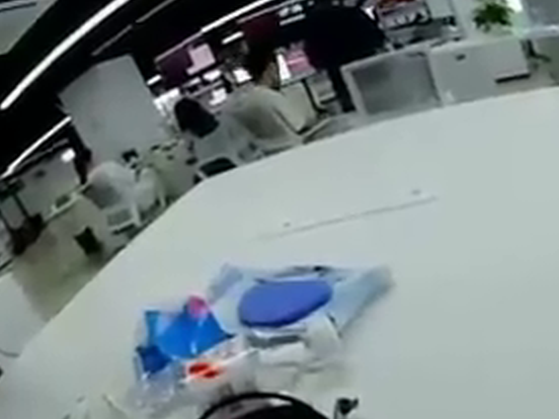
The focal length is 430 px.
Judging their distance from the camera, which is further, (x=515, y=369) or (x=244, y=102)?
(x=244, y=102)

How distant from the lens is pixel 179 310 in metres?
0.45

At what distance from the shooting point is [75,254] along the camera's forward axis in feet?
16.58

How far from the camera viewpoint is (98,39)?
5306 mm

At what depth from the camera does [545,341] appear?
9.81 inches

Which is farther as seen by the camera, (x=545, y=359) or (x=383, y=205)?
(x=383, y=205)

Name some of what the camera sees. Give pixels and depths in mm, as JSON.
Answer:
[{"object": "bottle", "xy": [207, 369], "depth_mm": 289}]

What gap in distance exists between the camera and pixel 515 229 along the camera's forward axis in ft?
1.30

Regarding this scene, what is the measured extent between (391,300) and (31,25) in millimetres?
3913

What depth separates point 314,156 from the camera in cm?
101.4

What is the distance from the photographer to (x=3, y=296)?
1.84m

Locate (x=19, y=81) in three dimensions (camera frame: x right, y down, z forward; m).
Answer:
(-3.166, -1.824, 4.538)

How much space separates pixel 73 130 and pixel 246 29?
3.21m

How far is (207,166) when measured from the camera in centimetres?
337.5

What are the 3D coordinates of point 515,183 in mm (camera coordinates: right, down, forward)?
(300, -50, 494)

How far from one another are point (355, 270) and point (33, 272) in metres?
5.57

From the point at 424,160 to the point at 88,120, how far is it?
5641 millimetres

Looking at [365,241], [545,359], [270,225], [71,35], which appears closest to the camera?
[545,359]
